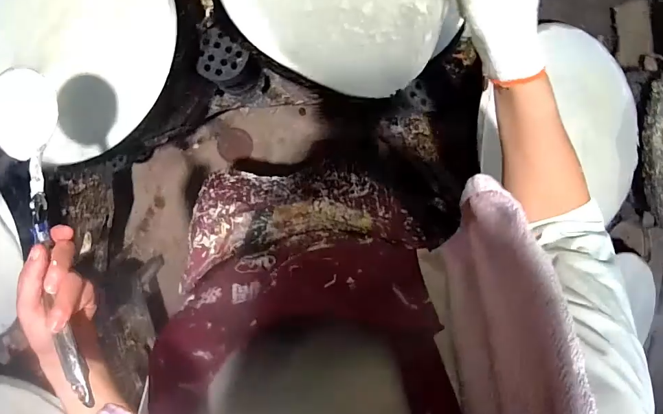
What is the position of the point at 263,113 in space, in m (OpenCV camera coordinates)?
(-0.215, -0.306, 1.339)

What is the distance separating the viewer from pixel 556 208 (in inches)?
13.77

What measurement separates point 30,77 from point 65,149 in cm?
22.9

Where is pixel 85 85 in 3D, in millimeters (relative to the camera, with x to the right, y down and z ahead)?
(-350, -178, 520)

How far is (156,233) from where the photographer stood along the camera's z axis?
1354 millimetres

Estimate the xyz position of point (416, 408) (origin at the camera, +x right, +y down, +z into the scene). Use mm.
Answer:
(50, 109, 210)

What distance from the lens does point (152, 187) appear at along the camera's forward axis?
1.314 metres

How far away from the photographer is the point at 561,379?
0.206 m

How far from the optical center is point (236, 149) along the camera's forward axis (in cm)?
134.2

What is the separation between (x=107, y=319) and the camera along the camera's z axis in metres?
0.979

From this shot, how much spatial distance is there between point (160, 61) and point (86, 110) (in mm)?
133

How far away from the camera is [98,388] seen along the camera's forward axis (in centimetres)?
32.6

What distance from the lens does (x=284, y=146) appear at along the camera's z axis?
4.494 ft

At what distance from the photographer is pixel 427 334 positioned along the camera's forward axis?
25.5 cm

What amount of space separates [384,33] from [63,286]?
0.381 metres
